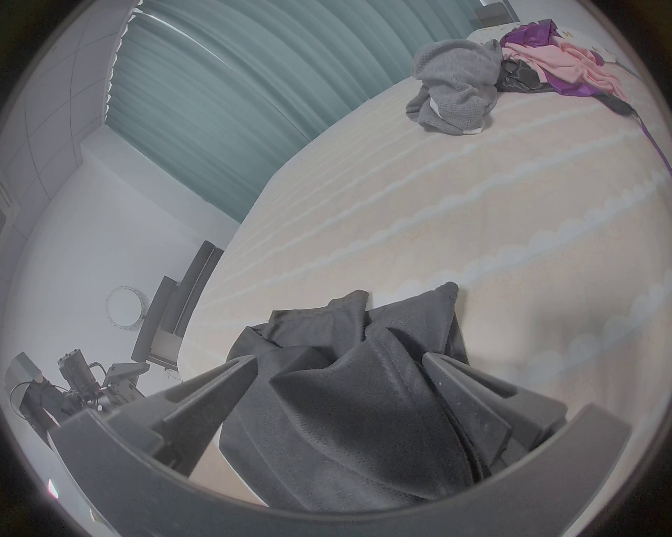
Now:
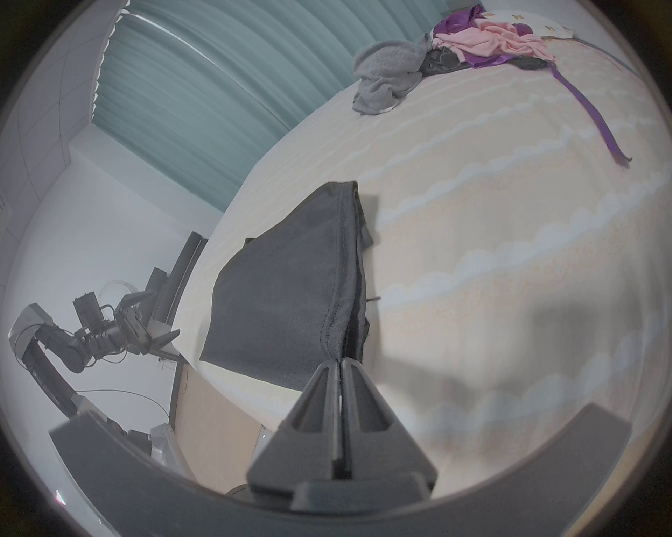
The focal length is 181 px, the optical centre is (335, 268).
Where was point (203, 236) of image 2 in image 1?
[216, 246]
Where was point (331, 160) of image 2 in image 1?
[405, 198]
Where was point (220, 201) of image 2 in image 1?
[236, 210]
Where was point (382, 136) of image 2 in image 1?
[495, 178]
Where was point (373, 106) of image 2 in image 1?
[457, 123]
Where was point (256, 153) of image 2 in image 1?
[274, 163]
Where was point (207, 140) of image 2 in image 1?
[223, 147]
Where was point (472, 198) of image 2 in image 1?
out of view
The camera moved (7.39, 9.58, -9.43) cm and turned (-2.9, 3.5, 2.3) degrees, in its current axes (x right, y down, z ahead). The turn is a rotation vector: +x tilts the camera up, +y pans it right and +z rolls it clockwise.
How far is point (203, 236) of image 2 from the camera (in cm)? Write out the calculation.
Same point in image 1: (216, 246)
Lens distortion: too large to triangulate
Depth ≈ 207.7 cm
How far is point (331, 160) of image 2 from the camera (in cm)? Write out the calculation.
Same point in image 1: (405, 198)
Lens distortion: too large to triangulate
Depth ≈ 29.3 cm
